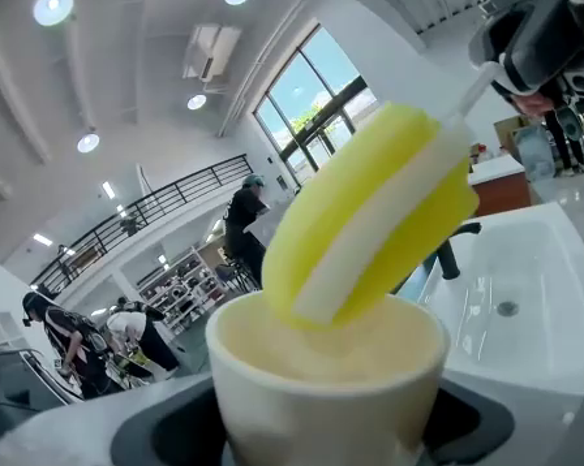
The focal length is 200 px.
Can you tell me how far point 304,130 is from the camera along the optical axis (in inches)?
199.32

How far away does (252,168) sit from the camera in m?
6.72

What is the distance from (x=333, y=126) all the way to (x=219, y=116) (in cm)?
365.1

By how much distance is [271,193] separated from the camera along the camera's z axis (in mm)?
6670

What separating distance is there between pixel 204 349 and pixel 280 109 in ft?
19.00

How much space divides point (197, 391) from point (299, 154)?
599.0 centimetres

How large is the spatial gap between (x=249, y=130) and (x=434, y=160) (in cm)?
679.8

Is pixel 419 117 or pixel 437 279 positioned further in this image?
pixel 437 279

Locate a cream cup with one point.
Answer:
[325, 408]

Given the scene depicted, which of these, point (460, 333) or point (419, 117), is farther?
point (460, 333)

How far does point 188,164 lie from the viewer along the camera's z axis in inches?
225.23

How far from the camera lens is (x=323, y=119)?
4.57 metres

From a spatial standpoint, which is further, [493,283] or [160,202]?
[160,202]

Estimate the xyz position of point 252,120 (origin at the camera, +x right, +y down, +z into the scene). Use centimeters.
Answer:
(-121.1, -336.7, 569.0)

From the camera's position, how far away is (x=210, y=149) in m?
6.13

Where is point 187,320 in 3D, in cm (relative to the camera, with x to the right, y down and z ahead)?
(-293.8, 227.4, 476.5)

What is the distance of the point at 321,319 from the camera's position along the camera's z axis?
6.1cm

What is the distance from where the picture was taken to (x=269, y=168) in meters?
6.24
